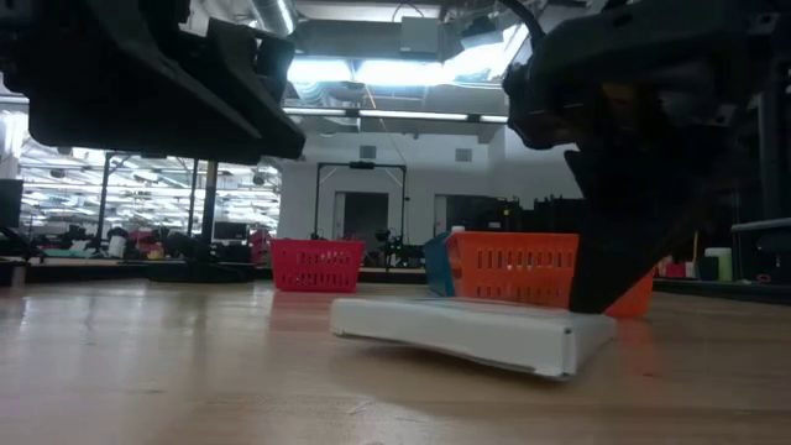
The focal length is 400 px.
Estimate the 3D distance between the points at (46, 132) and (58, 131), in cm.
0.4
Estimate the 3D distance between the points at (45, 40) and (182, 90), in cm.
4.1
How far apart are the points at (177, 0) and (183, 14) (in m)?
0.007
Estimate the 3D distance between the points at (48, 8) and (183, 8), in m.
0.08
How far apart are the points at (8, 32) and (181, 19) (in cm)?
7.8
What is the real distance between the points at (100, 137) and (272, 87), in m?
0.12
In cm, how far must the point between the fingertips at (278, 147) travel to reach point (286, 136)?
1.2
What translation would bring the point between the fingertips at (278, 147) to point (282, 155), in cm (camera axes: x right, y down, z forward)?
-0.2, 0.1, 1.3
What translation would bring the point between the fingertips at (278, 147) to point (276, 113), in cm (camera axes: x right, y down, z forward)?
-0.5, -1.7, 1.3
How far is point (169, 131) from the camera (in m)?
0.15
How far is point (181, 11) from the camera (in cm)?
19.6
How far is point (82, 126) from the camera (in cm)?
15.1
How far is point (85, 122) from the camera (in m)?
0.15
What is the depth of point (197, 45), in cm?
20.1
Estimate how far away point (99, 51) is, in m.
0.14
